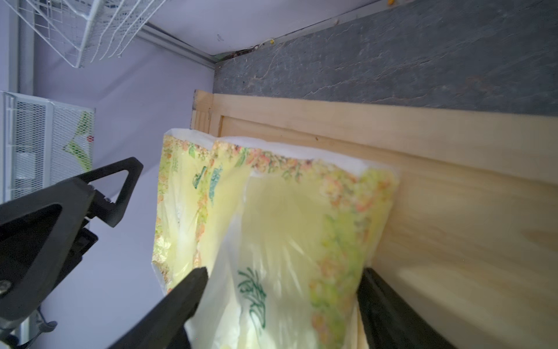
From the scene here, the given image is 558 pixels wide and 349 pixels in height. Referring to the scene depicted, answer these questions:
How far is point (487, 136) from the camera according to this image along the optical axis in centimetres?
7.0

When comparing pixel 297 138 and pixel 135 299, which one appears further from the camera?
pixel 135 299

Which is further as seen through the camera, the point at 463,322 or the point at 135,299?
the point at 135,299

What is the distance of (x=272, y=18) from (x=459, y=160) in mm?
432

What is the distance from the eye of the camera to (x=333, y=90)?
0.336 metres

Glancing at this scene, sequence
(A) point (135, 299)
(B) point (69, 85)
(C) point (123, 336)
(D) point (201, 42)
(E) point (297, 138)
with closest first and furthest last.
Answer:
(C) point (123, 336), (E) point (297, 138), (B) point (69, 85), (D) point (201, 42), (A) point (135, 299)

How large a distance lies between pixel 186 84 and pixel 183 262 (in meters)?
0.594

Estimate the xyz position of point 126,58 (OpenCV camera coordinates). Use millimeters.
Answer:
(-391, -266, 499)

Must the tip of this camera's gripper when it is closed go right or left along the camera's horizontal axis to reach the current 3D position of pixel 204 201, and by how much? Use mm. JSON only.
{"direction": "left", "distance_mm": 53}

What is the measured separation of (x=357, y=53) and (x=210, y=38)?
39.6 cm

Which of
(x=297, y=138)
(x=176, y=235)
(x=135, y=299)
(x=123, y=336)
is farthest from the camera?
(x=135, y=299)

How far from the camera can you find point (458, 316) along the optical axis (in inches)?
2.92

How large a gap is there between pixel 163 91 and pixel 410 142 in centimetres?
65.3

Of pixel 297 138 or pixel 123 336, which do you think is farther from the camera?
pixel 297 138

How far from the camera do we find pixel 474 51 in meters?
0.221

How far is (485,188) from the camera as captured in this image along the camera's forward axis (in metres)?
0.070

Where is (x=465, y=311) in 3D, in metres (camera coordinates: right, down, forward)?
(0.069, 0.049, 0.073)

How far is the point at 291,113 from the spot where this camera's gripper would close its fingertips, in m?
0.095

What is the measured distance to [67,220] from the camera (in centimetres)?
10.8

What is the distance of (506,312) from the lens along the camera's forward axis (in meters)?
0.066

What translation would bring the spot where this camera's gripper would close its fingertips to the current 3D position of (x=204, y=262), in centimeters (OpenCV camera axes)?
(-4.9, 0.0, 2.2)

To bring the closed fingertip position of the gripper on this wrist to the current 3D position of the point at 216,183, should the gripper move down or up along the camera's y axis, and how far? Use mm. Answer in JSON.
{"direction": "up", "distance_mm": 44}

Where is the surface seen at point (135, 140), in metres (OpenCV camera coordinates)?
(-0.398, -0.077, 0.542)

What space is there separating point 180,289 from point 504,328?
0.116 metres

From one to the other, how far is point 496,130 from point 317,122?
75mm

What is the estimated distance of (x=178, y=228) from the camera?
0.154 meters

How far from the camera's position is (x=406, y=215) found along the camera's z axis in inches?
3.38
